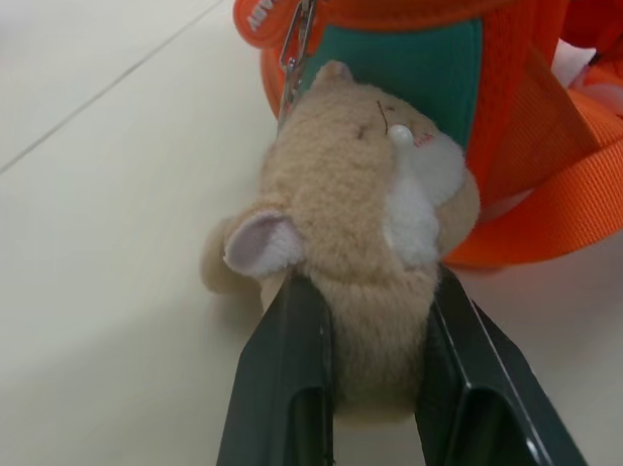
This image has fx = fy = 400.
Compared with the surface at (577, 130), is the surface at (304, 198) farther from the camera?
no
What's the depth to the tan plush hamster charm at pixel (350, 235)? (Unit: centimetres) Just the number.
7.0
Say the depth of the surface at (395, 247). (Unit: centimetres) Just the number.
6.8
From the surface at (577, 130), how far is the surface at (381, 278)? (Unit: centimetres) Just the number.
7.5
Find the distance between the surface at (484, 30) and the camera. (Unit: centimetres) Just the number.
7.9
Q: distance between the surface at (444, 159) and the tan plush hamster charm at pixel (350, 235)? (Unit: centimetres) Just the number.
2.8
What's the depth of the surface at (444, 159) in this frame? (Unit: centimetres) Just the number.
8.1
